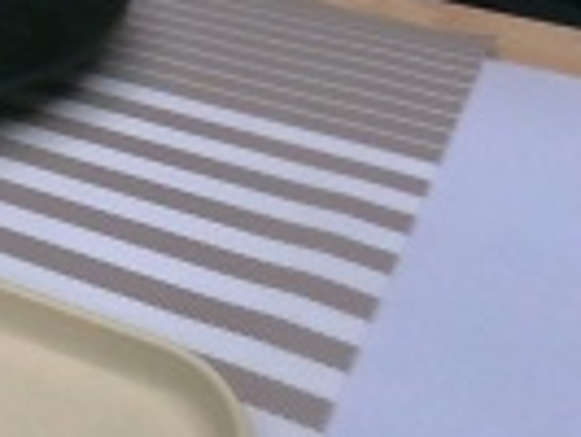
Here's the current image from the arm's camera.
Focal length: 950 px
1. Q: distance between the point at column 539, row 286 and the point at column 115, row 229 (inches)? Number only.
5.0
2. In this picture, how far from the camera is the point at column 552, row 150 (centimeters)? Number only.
36.2
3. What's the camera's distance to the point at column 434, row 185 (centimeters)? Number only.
33.3
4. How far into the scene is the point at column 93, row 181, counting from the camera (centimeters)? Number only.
31.1
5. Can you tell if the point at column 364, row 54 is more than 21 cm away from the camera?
yes
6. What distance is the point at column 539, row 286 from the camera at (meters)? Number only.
0.297
